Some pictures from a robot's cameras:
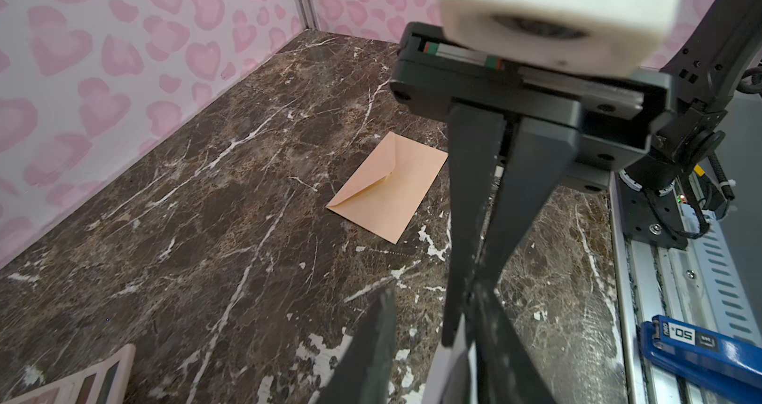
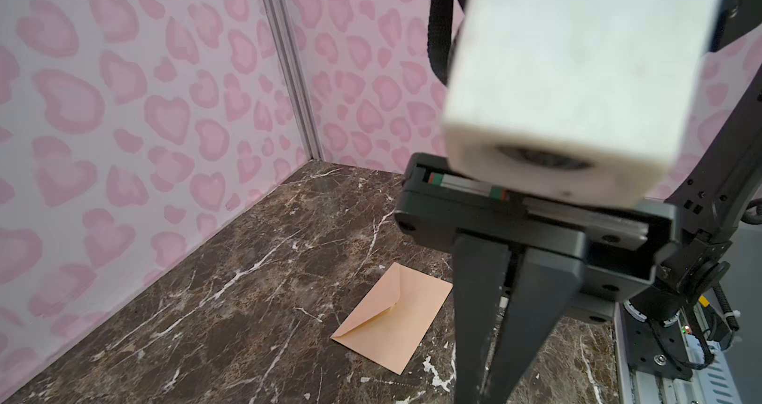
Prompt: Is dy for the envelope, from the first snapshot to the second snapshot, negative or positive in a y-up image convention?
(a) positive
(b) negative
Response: b

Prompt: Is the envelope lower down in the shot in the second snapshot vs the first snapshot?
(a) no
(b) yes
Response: b

